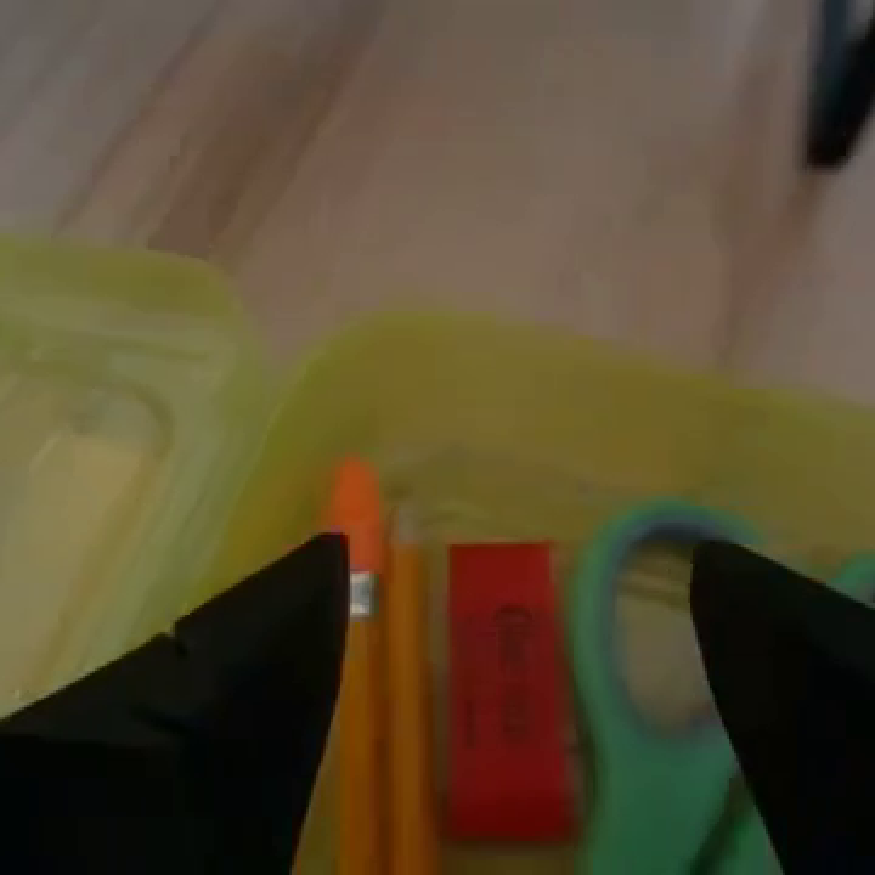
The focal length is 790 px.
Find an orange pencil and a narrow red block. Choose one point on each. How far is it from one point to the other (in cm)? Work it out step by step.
Orange pencil: at (351, 499), depth ≈ 14.9 cm
Narrow red block: at (509, 757), depth ≈ 12.9 cm
Difference across the image ≈ 5.0 cm
Depth difference = 14.9 − 12.9 = 2.0 cm
Distance = √(difference across the image² + depth difference²) = √(5.0² + 2.0²) = 5.4 cm
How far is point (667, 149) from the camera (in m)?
0.209
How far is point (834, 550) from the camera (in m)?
0.152
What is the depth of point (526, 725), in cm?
13.2
